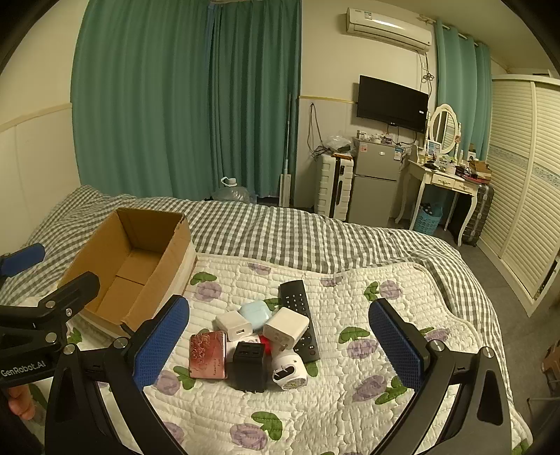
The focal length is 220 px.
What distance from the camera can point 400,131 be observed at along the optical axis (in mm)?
1702

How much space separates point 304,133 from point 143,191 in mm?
1530

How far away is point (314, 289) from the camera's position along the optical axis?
38.6 centimetres

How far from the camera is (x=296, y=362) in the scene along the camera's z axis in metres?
0.243

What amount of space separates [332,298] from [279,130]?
79.40 inches

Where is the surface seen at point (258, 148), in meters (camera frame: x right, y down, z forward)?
(-0.218, -0.894, 2.112)

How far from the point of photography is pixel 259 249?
0.431m

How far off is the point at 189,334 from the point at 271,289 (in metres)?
0.165

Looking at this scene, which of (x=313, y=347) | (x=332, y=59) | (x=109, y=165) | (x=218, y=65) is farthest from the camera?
(x=218, y=65)

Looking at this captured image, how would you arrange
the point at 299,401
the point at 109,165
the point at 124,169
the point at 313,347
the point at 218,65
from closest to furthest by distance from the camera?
the point at 299,401 → the point at 313,347 → the point at 109,165 → the point at 124,169 → the point at 218,65

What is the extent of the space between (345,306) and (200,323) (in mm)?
246

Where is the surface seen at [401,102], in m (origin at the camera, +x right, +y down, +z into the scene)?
(1.153, -1.247, 1.509)

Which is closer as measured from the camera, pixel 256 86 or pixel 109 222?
pixel 109 222

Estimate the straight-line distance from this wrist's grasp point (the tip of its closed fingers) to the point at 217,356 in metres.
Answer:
0.193

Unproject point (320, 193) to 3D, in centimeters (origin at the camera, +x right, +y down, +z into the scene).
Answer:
(34.8, -35.3, 177.9)

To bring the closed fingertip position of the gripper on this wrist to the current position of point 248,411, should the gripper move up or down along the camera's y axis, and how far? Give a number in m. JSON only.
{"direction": "down", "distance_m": 0.185}

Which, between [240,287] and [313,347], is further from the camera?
[240,287]

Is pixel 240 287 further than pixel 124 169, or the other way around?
pixel 124 169

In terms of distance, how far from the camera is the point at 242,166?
2239 millimetres

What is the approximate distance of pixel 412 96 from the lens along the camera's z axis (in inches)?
57.12

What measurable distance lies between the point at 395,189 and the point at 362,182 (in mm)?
329

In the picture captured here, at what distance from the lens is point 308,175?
2140 millimetres

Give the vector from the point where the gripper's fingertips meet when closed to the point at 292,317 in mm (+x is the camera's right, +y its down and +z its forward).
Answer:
(19, 83, 168)

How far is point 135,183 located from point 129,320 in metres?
1.327

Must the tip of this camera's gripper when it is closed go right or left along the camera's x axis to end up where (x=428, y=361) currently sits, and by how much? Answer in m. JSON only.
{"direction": "right", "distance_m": 0.052}

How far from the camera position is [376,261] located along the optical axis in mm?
450

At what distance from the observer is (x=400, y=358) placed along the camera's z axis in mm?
67
